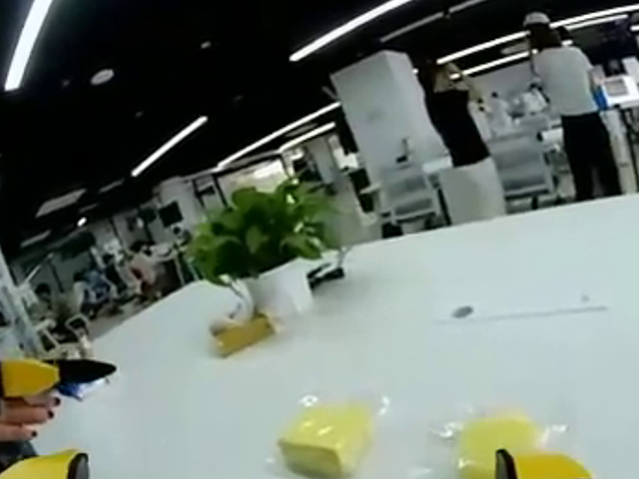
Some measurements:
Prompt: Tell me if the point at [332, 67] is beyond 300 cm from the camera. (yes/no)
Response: Yes.

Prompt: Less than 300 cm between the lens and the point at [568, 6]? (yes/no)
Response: No.

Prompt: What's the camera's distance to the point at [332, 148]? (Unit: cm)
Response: 571.0

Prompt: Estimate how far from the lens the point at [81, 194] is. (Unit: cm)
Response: 505.2

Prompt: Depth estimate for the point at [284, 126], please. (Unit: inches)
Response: 221.1

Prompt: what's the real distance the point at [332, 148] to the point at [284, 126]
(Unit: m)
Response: 0.780

